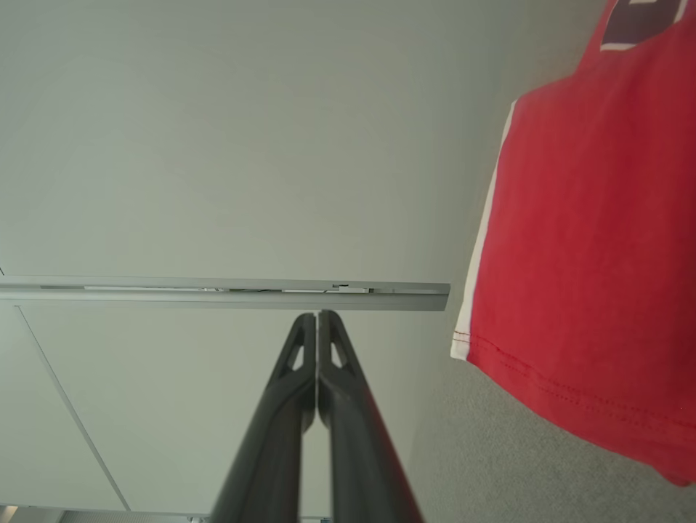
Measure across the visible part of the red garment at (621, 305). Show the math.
Real size ≈ 14.7 cm
Edge pixels: (621, 51), (621, 453)
Apparent size = 453 - 51 = 402 px
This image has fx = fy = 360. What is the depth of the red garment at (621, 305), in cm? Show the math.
Distance from the camera = focal length * real size / apparent size = 360 * 14.7 / 402 = 13.2 cm
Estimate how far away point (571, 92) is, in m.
0.150
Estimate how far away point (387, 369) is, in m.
0.921
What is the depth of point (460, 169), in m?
0.650
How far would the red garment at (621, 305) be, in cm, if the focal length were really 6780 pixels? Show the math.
Distance from the camera = focal length * real size / apparent size = 6780 * 14.7 / 402 = 247.9 cm
